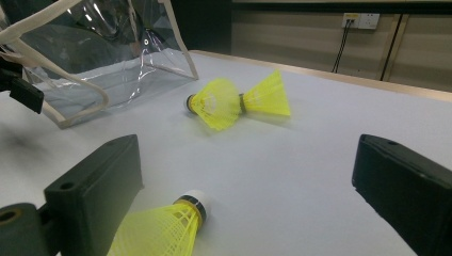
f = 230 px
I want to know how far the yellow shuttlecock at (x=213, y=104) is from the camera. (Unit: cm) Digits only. 30.0
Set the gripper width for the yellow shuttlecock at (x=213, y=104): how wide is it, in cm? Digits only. 6.1
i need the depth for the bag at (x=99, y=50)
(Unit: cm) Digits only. 33.1
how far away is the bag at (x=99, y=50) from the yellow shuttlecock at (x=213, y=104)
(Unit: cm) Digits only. 18.7
